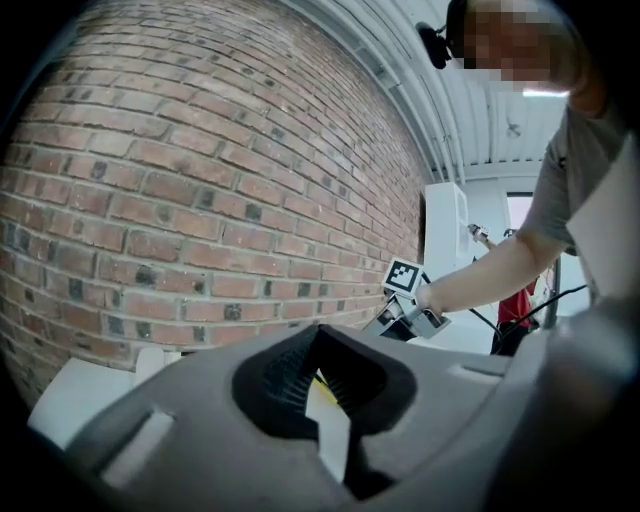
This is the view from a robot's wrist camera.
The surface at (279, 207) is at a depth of 36.9 cm.
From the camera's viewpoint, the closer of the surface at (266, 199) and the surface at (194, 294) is the surface at (194, 294).
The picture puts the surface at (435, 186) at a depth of 110.4 cm.
